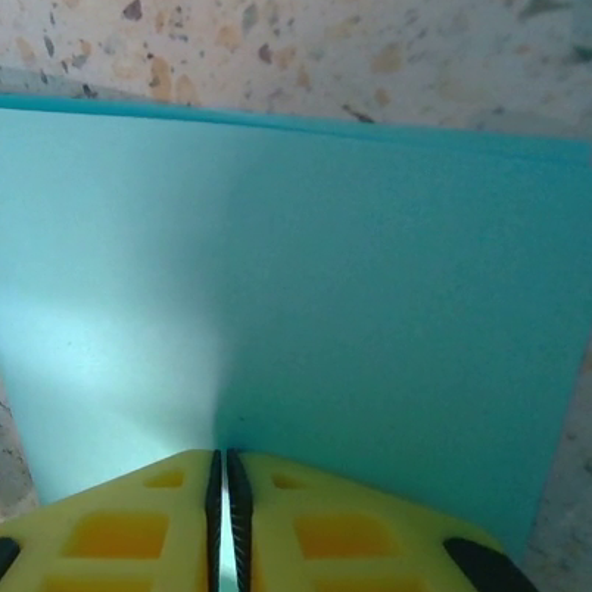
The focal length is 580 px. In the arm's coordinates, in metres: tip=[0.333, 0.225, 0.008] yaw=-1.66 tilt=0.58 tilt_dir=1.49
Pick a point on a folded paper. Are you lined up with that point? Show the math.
Folded paper: pixel (307, 302)
Spot straight below the gripper: (231, 473)
Error right in the picture: about 0.013 m
Error up in the picture: about 0.037 m
Picture right, in the arm's axes = (cos(yaw), sin(yaw)) = (cos(-1.66), sin(-1.66)) = (-0.089, -0.996)
Picture up, in the arm's axes = (-sin(yaw), cos(yaw)) = (0.996, -0.089)
Move = error right * picture right + error up * picture up = 0.013 * (-0.089, -0.996) + 0.037 * (0.996, -0.089) = (0.036, -0.016) m
New position = tip + move = (0.333, 0.225) + (0.036, -0.016) = (0.369, 0.209) m
Length of the move = sqrt(0.036^2 + (-0.016)^2) = 0.039 m
Lined up (within 0.02 m)? 0.039 >= 0.02, so no
